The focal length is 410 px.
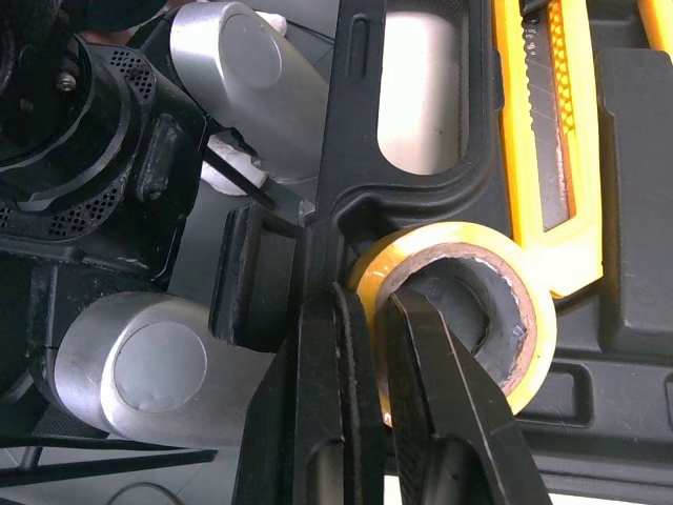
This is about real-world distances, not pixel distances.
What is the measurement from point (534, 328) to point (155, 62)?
30.5 cm

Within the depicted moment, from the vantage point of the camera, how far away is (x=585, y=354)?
11.0 cm

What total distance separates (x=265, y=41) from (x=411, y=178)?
0.851 feet

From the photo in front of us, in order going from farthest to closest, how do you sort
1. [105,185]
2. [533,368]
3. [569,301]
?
[105,185] → [569,301] → [533,368]

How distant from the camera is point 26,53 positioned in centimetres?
15.8

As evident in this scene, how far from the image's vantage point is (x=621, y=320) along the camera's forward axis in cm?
10.7

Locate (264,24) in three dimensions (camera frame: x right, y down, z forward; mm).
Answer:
(-58, -178, 317)

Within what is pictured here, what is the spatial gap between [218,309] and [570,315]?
9.3cm

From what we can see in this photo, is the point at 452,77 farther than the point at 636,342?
Yes

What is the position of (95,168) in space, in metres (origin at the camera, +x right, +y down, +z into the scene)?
(-0.122, -0.043, 0.205)

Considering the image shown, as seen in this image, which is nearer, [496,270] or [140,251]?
[496,270]

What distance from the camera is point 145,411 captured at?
0.225 metres

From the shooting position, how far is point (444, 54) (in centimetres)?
14.9

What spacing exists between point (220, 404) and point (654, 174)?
24.7 centimetres

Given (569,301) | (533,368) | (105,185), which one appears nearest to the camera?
(533,368)

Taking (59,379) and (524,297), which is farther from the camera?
(59,379)

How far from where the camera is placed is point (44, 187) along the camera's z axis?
202 millimetres

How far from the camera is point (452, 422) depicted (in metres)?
0.059

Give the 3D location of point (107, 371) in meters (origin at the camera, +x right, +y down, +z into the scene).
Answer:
(-0.121, 0.061, 0.214)

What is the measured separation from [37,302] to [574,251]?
264 millimetres

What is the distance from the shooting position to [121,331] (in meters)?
0.219

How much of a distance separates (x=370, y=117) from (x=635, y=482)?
118 mm

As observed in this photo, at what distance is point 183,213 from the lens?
27.0cm
